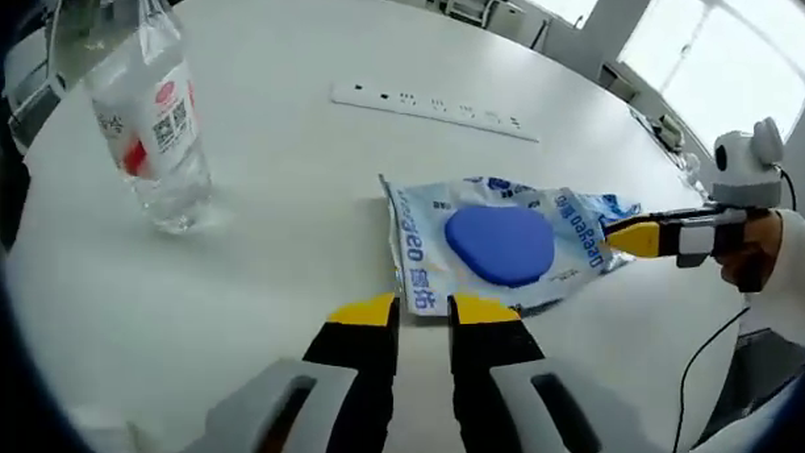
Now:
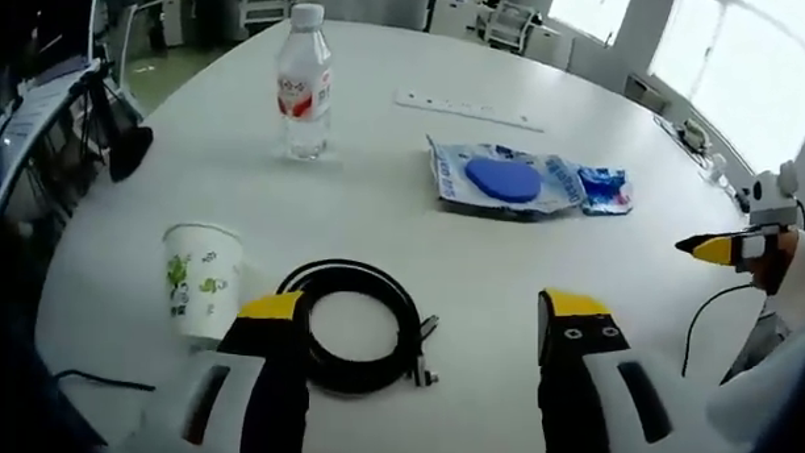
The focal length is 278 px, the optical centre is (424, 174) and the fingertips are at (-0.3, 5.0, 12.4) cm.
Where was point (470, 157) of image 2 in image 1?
[452, 206]
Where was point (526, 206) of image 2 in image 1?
[540, 291]
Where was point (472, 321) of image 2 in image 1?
out of view
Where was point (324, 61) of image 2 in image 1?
[154, 60]
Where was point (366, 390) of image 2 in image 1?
out of view
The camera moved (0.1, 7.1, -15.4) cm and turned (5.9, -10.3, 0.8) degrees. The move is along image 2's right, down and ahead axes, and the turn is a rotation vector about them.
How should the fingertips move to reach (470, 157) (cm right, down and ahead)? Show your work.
Match in image 1: (452, 206)
Lens distortion: small
Without the rotation = (452, 206) rotated by (-5.9, 10.3, -0.8) degrees = (506, 236)
Disparity in y = 236 - 157 = 79 px
Pixels from centre = 236 - 174 = 62 px
Depth = (focal length · move down - pixels from centre · move ahead) / disparity = (278 · 7.1 - 62 · (-15.4)) / 79 = (1973.8 - (-954.8)) / 79 = 2928.6 / 79 = 37.1 cm
Right of the camera = (x - centre x) · depth / focal length = (470 - 424) · 37.1 / 278 = 6.1 cm
Down from the camera = (y - centre y) · depth / focal length = (157 - 174) · 37.1 / 278 = -2.3 cm
From the fingertips = (right, down, depth) - fingertips = (6.1, -2.3, 37.1) - (-0.3, 5.0, 12.4) = (6.4, -7.3, 24.7) cm
Would the fingertips close on that exact spot? no
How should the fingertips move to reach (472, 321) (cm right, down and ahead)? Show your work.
Match in image 1: out of view, so can't triangulate
Depth ≈ 20.8 cm
Right of the camera ≈ 4.1 cm
Down from the camera ≈ 12.4 cm
From the fingertips = (right, down, depth) - fingertips = (4.1, 12.4, 20.8) - (-0.3, 5.0, 12.4) = (4.4, 7.4, 8.4) cm
Would the fingertips close on that exact spot? no
